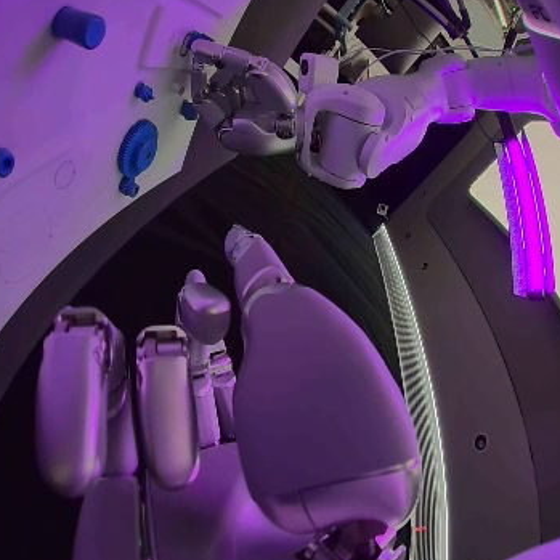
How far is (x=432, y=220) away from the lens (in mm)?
2126

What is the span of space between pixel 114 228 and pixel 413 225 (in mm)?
2830

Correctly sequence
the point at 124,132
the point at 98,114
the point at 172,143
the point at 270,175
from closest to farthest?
the point at 98,114 < the point at 124,132 < the point at 172,143 < the point at 270,175

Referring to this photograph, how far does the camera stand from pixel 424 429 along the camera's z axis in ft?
3.801

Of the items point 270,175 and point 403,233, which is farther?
point 403,233

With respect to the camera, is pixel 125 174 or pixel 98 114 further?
pixel 125 174

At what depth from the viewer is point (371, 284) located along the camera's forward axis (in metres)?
2.012

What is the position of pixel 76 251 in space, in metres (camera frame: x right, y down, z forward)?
(-0.256, -0.039, 0.198)

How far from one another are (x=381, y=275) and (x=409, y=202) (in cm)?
101.1

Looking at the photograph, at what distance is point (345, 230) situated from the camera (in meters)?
2.235

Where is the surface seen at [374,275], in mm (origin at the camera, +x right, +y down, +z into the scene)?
(998, -57, 2187)

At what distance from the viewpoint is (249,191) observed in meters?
1.373

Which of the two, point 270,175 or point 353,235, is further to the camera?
point 353,235

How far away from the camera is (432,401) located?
122.9cm

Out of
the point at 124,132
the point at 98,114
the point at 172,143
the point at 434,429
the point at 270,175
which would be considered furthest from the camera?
the point at 270,175

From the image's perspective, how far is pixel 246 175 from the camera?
1.464 m

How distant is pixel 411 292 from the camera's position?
1.924 meters

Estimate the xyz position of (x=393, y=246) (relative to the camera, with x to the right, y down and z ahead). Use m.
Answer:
(1.387, -0.353, 2.464)

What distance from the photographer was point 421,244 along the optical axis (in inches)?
83.36

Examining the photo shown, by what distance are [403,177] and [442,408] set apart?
2339 mm

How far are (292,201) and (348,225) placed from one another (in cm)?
93.9

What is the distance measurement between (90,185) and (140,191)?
4.61 inches

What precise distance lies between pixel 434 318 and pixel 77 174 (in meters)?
2.103
